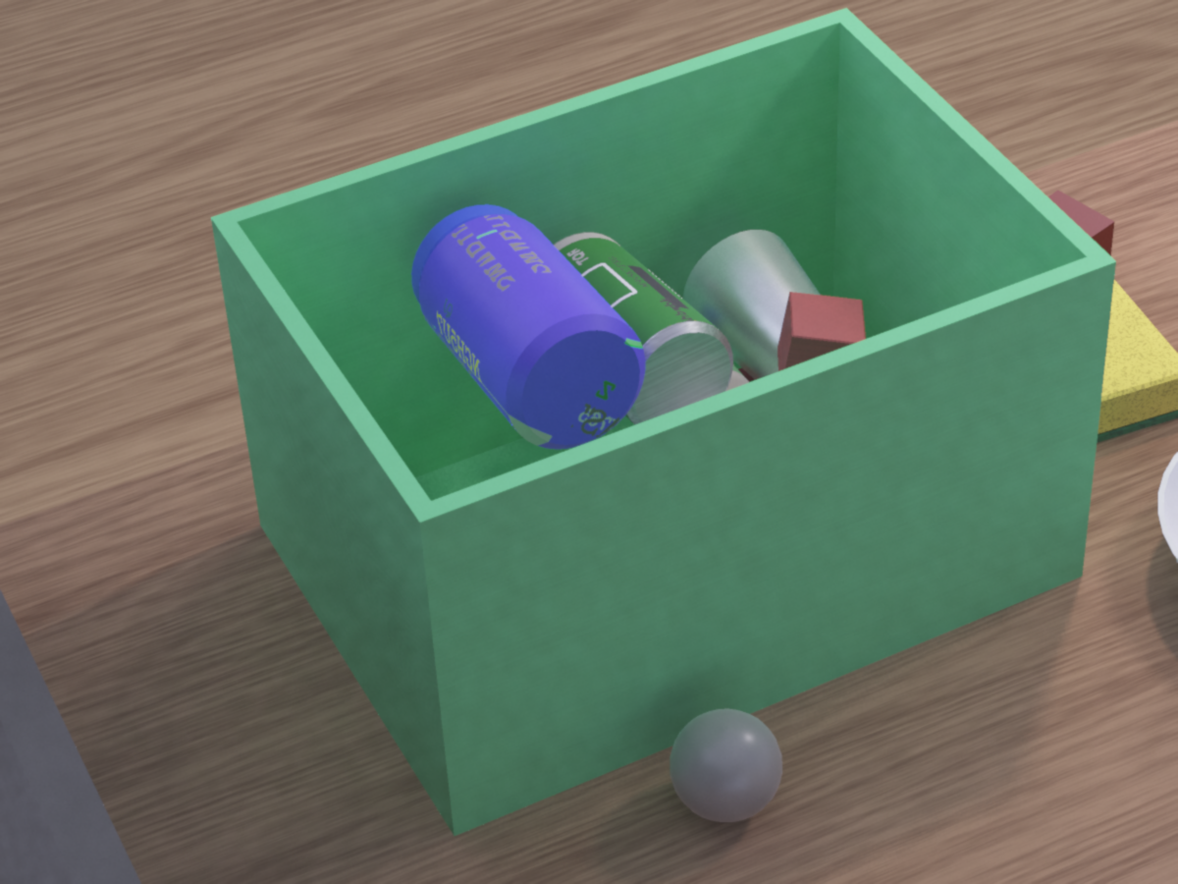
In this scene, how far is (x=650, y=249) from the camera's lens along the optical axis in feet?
5.318

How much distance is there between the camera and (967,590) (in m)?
1.526

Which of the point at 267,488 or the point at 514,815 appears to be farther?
the point at 267,488

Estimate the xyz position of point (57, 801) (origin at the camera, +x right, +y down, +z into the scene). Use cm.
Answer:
(-18.5, 12.5, 99.8)

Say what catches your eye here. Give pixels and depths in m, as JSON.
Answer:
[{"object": "ball", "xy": [725, 765], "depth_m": 1.410}]

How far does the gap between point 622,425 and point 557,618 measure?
0.302 meters

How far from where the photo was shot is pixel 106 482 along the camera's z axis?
9.149 feet

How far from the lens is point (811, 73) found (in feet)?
5.239

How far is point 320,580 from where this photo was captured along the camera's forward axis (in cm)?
152.9

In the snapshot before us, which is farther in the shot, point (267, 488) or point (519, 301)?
point (267, 488)

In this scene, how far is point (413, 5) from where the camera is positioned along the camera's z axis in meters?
3.386

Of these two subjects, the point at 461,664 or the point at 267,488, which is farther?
the point at 267,488

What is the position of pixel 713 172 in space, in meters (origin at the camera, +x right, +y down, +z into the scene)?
(0.070, -0.151, 1.608)

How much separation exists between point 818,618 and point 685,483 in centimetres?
15.0

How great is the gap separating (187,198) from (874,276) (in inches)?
62.83

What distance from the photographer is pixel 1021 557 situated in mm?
1531

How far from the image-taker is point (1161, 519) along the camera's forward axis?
1.539 meters

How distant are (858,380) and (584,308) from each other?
5.58 inches
